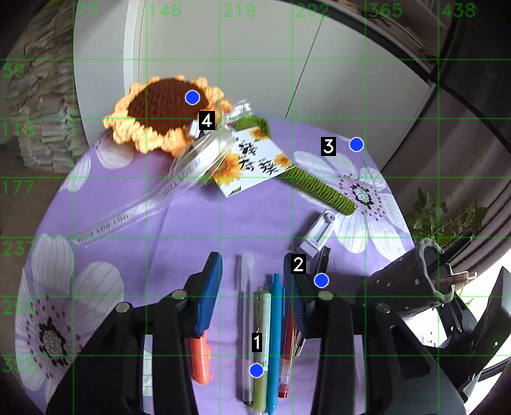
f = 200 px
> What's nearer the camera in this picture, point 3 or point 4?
point 4
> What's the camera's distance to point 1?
5 inches
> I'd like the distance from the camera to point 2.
7 inches
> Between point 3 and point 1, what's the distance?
20 inches
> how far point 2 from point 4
12 inches
